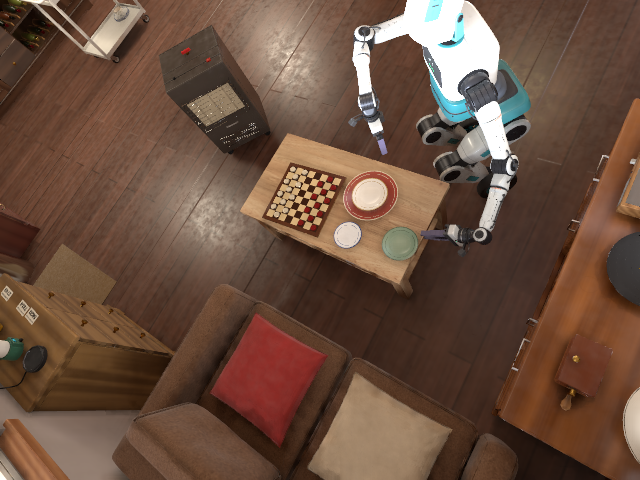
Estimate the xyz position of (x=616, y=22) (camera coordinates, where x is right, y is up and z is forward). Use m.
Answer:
(1.795, 1.317, 2.416)

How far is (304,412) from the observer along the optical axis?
173.6cm

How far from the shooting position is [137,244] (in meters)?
3.00

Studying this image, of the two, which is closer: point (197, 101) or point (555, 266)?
point (555, 266)

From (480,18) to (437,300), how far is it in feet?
4.37

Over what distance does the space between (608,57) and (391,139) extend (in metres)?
1.32

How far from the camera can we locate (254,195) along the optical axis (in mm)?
2270

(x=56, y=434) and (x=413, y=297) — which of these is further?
(x=413, y=297)

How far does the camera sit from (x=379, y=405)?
5.056 ft

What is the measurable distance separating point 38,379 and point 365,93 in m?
1.88

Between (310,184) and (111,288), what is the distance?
178.3 cm

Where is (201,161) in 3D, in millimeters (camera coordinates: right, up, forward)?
(-923, 612, 3109)

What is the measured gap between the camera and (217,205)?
289.4cm

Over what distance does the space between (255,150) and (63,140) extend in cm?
214.8

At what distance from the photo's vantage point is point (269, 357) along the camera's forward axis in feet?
5.72

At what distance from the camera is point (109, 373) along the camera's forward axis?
2.06 m

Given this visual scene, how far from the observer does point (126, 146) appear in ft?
11.38

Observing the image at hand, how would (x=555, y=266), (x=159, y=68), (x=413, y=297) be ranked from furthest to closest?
(x=159, y=68) > (x=413, y=297) > (x=555, y=266)

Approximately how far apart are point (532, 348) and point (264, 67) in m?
2.89

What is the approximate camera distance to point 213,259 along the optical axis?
272.9cm

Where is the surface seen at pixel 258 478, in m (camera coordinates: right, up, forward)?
(-0.236, -0.915, 1.532)

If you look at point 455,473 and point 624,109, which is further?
point 624,109

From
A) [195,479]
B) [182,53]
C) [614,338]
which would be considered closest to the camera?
[614,338]
